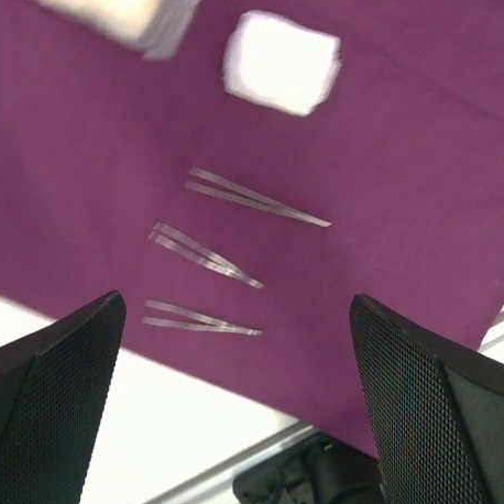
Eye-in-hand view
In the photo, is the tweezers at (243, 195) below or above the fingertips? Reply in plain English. In the photo, the tweezers at (243, 195) is above the fingertips.
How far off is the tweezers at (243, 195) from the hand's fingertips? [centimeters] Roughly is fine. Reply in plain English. roughly 20 centimeters
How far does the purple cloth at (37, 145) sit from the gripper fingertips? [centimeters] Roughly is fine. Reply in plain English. 25 centimeters, roughly.
